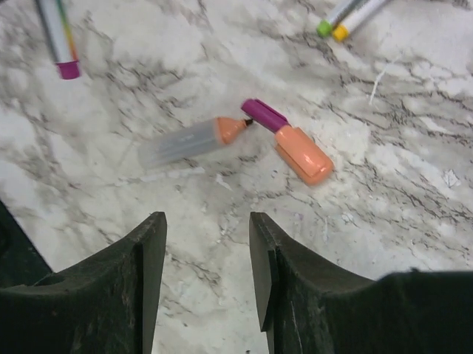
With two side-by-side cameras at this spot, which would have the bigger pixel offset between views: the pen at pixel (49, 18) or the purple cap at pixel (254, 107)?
the pen
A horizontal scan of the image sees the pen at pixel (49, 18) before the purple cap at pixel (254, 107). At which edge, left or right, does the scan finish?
right
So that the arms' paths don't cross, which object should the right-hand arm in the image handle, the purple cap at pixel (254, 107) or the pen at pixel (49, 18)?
the purple cap
